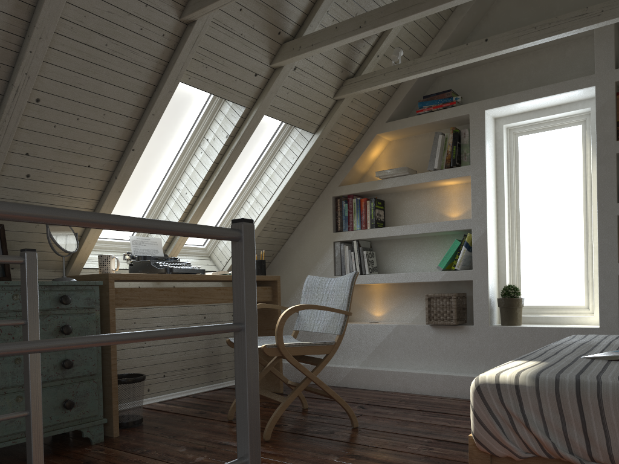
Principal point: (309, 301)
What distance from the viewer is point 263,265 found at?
142 inches

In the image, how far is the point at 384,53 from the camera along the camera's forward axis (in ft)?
10.4

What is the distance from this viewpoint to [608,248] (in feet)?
9.46

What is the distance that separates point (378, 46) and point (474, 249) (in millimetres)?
1339

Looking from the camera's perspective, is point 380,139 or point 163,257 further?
point 380,139

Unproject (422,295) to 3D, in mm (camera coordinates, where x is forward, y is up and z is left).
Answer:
(3740, 38, -797)

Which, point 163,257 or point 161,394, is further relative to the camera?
point 161,394

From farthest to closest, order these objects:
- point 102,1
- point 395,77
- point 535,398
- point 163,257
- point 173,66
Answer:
point 163,257, point 395,77, point 173,66, point 102,1, point 535,398

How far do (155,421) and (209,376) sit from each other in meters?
0.94

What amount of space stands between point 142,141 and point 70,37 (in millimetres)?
587

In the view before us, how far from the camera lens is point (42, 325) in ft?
7.51

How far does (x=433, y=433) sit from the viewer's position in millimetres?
2525

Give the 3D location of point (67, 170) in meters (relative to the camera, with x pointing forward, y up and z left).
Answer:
(2.51, 0.62, 1.14)

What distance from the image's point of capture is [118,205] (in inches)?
126

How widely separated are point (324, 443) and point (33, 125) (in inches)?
73.5

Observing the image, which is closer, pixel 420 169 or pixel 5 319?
pixel 5 319

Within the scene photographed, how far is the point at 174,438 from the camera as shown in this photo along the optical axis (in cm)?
255

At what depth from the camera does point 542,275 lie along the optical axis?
3422 millimetres

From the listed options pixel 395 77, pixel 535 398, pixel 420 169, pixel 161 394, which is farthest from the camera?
pixel 420 169

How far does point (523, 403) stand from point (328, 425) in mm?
1491

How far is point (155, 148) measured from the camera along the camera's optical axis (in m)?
3.06

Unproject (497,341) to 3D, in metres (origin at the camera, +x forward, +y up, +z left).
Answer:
(3.25, -0.25, -1.15)

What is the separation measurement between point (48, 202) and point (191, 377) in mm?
1585
